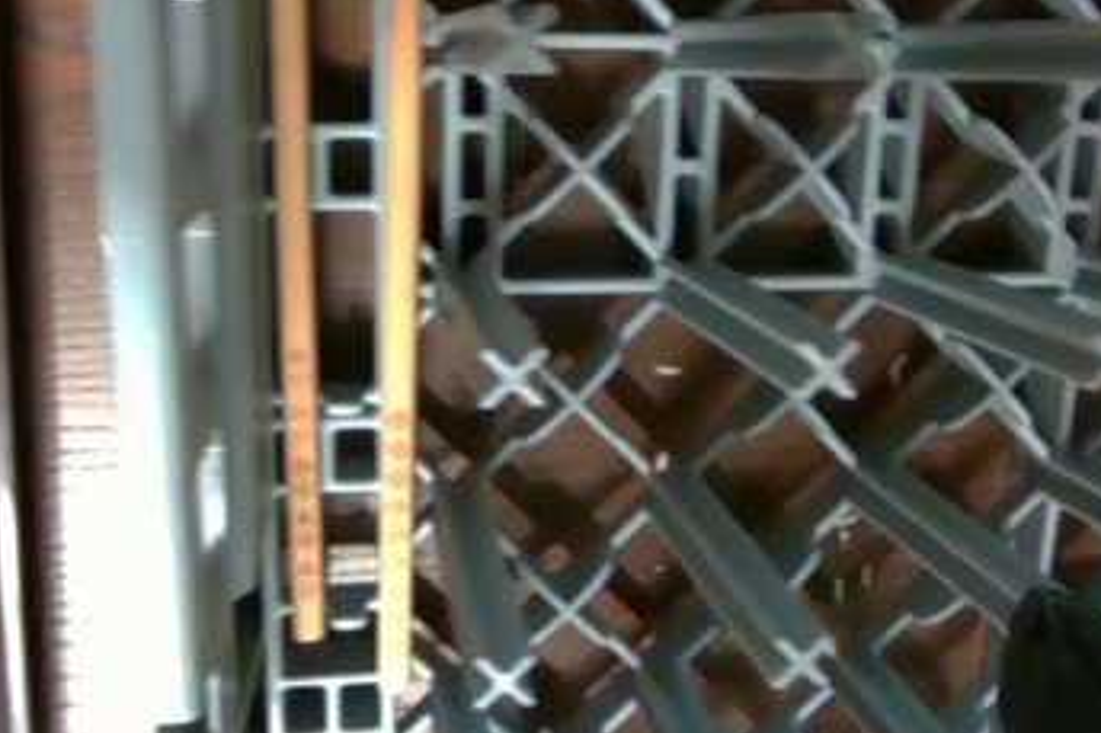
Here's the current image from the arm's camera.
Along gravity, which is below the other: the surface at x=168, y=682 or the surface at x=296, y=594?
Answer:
The surface at x=296, y=594
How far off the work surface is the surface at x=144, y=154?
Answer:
95 mm
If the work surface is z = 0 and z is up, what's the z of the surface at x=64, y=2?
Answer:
0 mm
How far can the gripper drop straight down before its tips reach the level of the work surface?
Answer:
160 mm
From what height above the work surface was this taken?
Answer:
244 mm
